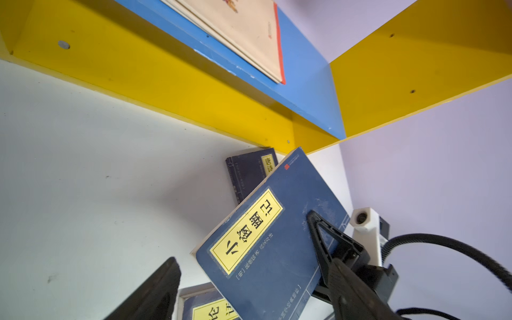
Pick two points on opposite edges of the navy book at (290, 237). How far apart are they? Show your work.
True size ≈ 18.8 cm
Endpoints: (228, 301), (334, 194)
Apparent size = sqrt((334 - 228)^2 + (301 - 194)^2) = 151 px
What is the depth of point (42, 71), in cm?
19.9
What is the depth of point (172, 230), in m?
0.250
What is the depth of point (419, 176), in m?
0.601
